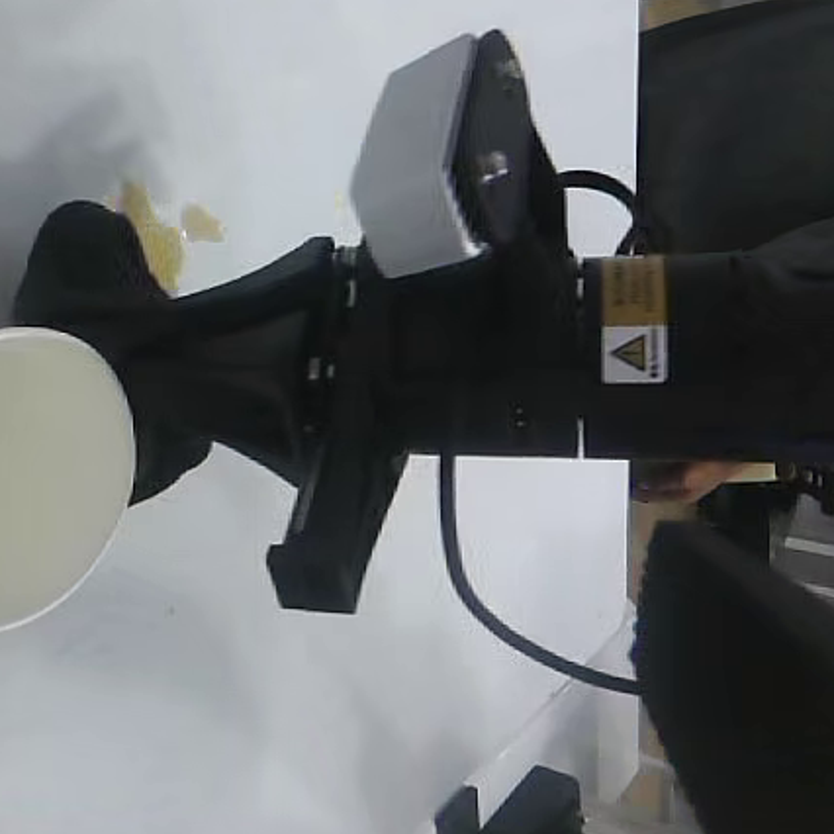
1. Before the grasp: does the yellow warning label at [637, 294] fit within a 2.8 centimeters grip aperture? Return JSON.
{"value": true}
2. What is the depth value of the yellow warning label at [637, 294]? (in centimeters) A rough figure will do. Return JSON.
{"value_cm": 23}
